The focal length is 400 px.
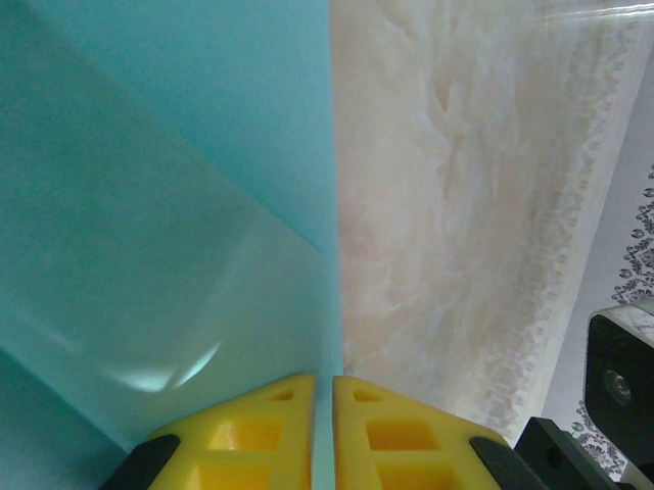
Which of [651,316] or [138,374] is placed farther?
[651,316]

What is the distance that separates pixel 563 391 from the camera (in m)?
0.599

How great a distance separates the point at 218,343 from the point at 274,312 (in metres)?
0.014

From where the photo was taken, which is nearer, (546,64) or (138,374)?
(138,374)

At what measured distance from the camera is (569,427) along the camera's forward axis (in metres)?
0.592

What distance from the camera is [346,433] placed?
0.212ft

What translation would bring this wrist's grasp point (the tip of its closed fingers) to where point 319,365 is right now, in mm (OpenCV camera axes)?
(-1, -5, 7)

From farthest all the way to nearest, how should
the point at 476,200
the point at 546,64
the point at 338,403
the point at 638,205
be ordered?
the point at 638,205 > the point at 546,64 > the point at 476,200 > the point at 338,403

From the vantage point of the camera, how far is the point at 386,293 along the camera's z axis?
4.71 inches

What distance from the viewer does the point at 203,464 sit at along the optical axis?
0.058m

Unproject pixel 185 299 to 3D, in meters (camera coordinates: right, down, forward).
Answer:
(-0.022, 0.008, 0.066)

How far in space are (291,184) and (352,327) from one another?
4.8 centimetres

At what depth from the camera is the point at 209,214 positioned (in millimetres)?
66

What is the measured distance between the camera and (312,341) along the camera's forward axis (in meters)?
0.096

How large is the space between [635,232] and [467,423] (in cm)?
64.7

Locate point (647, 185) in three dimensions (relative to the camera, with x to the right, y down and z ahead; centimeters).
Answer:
(45.8, -8.9, 55.6)

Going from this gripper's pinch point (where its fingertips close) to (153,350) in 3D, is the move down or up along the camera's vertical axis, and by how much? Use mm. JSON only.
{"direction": "up", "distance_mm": 18}

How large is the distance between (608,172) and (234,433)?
1.826 ft

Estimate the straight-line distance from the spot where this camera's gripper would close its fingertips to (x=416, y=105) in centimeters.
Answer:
7.8

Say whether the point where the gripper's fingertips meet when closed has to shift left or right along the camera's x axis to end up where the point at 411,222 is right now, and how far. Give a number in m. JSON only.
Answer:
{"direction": "right", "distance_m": 0.026}

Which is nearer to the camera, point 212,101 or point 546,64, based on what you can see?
point 212,101

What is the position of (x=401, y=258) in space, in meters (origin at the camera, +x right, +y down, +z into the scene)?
(0.024, 0.003, 0.121)

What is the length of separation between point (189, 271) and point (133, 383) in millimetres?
19

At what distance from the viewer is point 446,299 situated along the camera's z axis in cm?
15.9

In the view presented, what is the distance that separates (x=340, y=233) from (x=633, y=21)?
414 millimetres

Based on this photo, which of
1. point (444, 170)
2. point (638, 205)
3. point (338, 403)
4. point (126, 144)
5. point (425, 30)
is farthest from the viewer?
point (638, 205)

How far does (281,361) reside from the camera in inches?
3.50
